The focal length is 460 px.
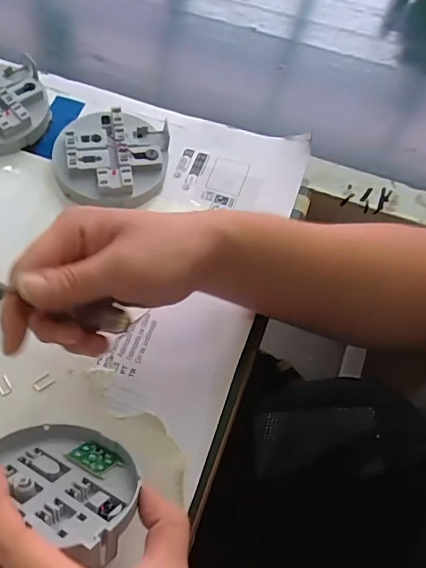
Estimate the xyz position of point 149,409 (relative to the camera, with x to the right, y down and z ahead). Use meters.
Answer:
(-0.048, 0.095, 0.326)

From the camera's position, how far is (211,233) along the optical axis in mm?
287

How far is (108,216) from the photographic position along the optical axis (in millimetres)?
261

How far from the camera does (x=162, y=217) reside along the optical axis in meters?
0.284

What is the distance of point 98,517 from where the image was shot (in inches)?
8.98

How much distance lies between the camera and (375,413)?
1.556 ft

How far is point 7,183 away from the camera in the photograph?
41.0 cm

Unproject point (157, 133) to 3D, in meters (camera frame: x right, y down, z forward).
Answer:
(-0.059, -0.129, 0.455)

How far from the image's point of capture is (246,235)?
1.007ft

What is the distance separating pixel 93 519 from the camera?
0.226 metres

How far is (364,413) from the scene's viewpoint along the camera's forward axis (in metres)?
0.472

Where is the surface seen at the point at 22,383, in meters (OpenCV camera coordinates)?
(-0.144, 0.074, 0.314)
